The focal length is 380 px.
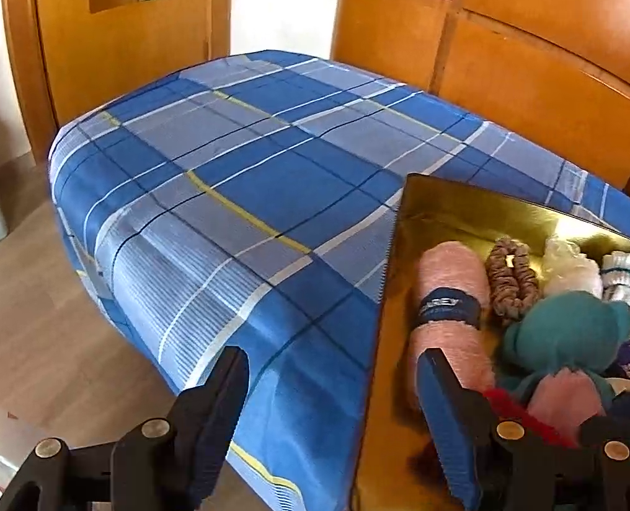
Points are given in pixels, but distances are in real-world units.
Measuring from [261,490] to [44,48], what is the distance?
150.5cm

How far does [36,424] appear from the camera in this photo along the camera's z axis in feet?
2.04

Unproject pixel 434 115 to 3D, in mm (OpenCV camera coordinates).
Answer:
(179, -211, 526)

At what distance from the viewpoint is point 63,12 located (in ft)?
3.06

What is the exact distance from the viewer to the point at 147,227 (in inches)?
12.00

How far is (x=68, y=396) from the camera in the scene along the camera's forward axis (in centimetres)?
69.1

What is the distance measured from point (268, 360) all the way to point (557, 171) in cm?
46.4

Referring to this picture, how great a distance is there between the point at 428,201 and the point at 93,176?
345mm

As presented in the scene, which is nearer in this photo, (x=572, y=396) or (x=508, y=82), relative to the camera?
(x=572, y=396)

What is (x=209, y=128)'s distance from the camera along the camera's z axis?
43.3 cm

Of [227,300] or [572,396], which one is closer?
[572,396]

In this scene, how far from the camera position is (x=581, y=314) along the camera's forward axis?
0.606 ft

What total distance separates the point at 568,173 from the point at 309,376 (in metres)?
0.47

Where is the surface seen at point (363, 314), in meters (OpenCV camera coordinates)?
(0.033, 0.041, 0.260)

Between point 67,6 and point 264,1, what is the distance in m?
0.82

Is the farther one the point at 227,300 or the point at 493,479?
the point at 227,300

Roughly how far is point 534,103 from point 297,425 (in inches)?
22.55

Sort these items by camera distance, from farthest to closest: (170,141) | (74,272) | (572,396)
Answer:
(74,272), (170,141), (572,396)

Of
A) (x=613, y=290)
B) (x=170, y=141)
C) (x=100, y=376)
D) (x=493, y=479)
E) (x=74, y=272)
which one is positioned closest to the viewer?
(x=493, y=479)

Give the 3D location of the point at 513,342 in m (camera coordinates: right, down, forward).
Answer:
(0.132, 0.058, 0.226)

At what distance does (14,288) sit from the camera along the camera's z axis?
0.86m

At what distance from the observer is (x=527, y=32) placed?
17.50 inches

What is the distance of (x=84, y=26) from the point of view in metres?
1.04
